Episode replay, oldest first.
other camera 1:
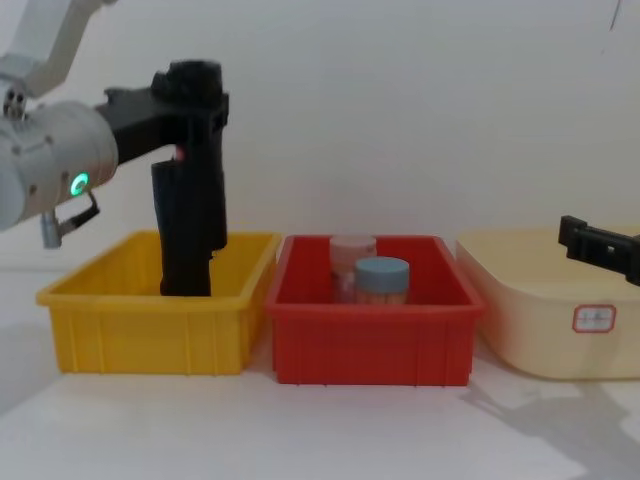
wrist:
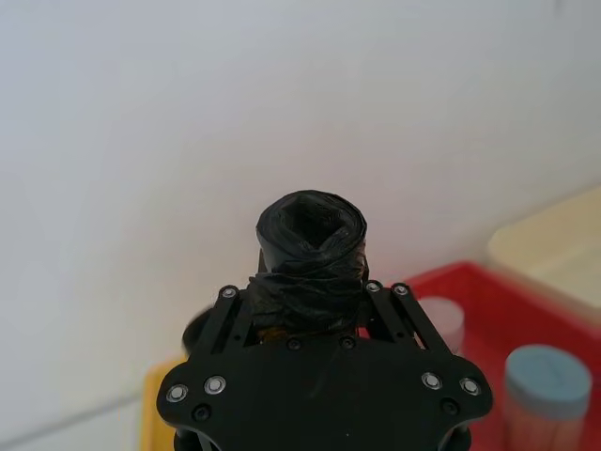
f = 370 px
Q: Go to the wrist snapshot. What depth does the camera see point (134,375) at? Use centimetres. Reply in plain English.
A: The estimated depth of point (134,375) from the camera is 40.1 cm.
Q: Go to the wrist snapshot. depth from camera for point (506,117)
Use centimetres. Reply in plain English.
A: The camera is separated from point (506,117) by 46.0 cm.
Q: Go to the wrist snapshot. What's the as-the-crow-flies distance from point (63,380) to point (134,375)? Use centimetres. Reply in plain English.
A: Straight-line distance, point (63,380) to point (134,375): 6.7 cm.
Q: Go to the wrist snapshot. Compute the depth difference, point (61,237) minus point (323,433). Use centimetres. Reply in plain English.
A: Measured from the camera, point (61,237) sits behind point (323,433) by 24.3 cm.
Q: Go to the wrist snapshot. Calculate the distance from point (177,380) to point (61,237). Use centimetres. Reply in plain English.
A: The Euclidean distance from point (177,380) to point (61,237) measures 29.4 cm.
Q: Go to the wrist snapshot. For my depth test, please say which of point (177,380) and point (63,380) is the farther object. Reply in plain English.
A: Out of point (177,380) and point (63,380), the one further from the camera is point (63,380).
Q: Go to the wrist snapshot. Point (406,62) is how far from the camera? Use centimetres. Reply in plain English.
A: Relative to the camera, point (406,62) sits at a depth of 38.6 cm.
